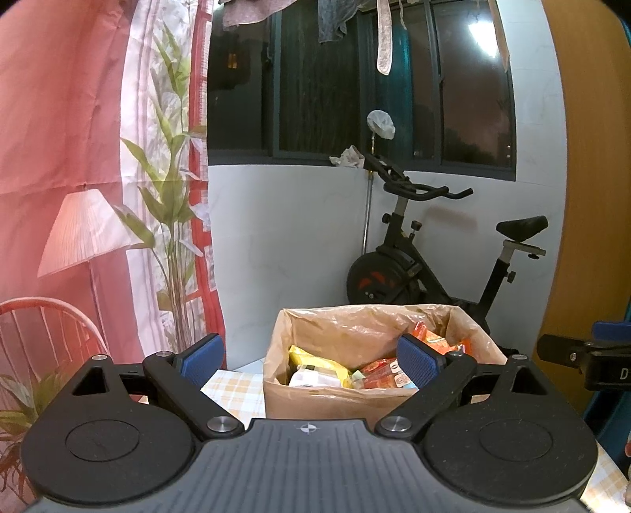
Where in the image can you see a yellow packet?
(314, 360)

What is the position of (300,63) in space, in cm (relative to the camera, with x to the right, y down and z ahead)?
(-4.9, -118.9, 142.4)

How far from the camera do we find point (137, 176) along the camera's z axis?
51.3cm

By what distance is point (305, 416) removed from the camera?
28.0 cm

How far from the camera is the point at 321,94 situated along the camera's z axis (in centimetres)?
157.2

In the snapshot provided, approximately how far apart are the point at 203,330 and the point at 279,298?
0.673m

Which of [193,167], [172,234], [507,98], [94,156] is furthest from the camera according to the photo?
[507,98]

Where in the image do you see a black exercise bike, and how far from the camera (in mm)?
(420,268), 1354 mm

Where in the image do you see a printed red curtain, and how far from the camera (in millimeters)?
(79,158), 348 millimeters

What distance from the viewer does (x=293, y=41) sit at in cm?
133.4

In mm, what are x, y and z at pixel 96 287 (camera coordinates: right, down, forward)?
(-377, 35, 421)

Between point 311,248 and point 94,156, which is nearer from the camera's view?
point 94,156

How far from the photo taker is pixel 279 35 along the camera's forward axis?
48.23 inches

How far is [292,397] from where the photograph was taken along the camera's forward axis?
0.275m

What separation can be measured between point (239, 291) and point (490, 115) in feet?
5.207

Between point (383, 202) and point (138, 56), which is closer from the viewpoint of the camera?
point (138, 56)

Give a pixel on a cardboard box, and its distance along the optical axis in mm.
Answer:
(316, 398), 272 mm

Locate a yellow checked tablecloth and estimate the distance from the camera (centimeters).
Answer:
[233, 390], 56.7 centimeters

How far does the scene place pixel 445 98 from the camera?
4.598 ft

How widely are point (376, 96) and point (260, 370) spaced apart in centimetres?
187.1

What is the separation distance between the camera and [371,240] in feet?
5.989

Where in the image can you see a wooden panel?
(583, 158)

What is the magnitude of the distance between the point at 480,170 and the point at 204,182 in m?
1.328
